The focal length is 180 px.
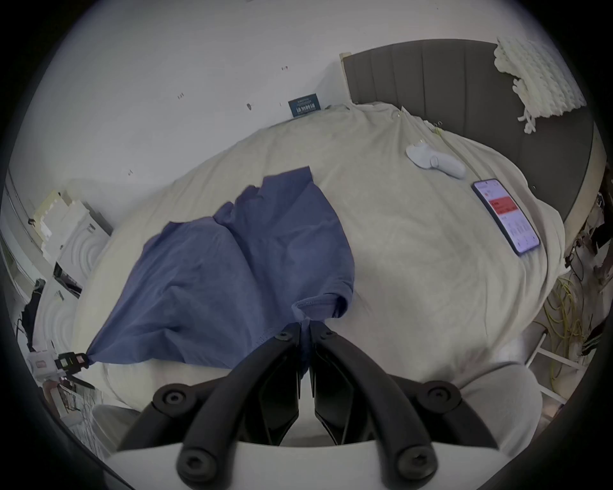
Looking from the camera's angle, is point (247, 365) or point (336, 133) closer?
point (247, 365)

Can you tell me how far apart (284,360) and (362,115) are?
744 millimetres

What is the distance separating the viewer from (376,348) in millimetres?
163

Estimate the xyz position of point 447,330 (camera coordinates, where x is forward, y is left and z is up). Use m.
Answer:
(0.145, -0.154, -0.093)

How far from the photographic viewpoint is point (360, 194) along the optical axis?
296mm

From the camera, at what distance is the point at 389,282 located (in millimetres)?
199

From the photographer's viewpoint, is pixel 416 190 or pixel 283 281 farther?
pixel 416 190

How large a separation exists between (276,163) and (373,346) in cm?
47.3

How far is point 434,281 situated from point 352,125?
54.0 centimetres

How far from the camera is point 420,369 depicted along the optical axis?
0.134 meters

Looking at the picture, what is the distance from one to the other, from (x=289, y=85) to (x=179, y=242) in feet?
3.373

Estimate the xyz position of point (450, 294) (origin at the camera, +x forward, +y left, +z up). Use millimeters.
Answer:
(165, -169, -57)

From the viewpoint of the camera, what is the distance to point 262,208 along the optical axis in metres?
0.319

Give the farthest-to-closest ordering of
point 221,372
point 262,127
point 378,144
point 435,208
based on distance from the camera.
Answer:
1. point 262,127
2. point 378,144
3. point 435,208
4. point 221,372

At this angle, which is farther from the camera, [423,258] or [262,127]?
[262,127]

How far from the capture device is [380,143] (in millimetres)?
372

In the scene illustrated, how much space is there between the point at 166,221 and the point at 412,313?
69.5 cm

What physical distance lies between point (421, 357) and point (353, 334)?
0.081 m

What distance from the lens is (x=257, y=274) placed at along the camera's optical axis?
0.250m

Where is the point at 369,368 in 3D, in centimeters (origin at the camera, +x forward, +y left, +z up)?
(5.7, -2.4, -4.8)

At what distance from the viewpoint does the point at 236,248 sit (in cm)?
27.9

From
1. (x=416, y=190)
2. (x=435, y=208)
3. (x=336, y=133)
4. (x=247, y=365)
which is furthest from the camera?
(x=336, y=133)

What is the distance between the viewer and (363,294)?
0.201 m
